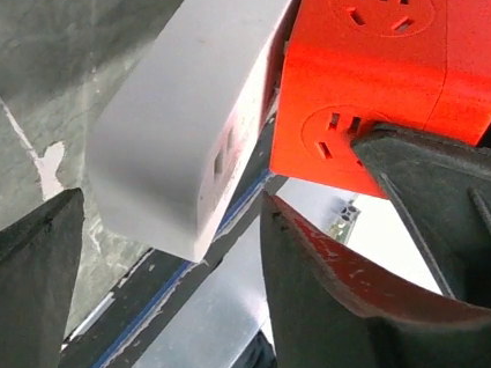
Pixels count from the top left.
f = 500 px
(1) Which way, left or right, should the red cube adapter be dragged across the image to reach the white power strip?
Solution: Left.
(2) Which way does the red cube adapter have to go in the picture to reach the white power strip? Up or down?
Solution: Down.
